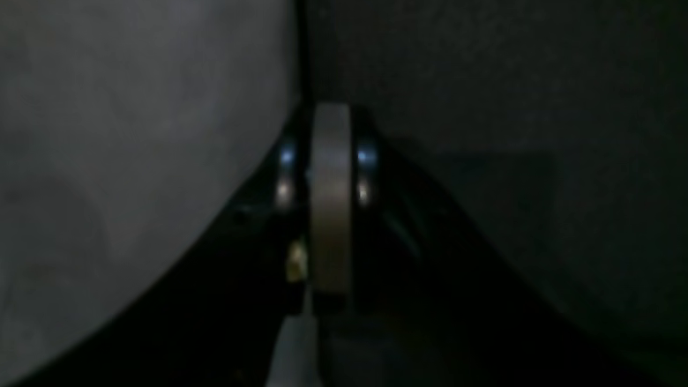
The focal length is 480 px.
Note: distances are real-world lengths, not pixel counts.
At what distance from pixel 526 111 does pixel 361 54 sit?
2.46 inches

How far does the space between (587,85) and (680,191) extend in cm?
4.7

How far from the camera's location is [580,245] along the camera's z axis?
0.577 feet

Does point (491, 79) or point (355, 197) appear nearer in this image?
point (355, 197)

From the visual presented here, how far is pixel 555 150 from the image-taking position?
0.553 feet

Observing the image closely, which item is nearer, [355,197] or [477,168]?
[355,197]

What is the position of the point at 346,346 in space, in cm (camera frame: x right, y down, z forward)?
(0.1, 6.8, 21.6)

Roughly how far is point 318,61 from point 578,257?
4.74 inches

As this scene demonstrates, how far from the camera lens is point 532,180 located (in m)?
0.174

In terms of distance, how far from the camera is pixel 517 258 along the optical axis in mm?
184

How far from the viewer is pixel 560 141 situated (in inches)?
6.60

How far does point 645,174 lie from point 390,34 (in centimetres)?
9.9

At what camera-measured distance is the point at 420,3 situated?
0.168 m

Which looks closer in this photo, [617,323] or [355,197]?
[355,197]

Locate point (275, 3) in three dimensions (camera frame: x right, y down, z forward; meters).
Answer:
(-0.023, -0.065, 0.164)

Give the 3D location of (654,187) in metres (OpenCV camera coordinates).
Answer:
(0.104, -0.002, 0.163)

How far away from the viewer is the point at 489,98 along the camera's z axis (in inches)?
6.69

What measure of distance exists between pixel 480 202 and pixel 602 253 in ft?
0.150

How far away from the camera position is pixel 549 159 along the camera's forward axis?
0.559 ft

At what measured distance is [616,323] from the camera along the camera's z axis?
0.180 meters
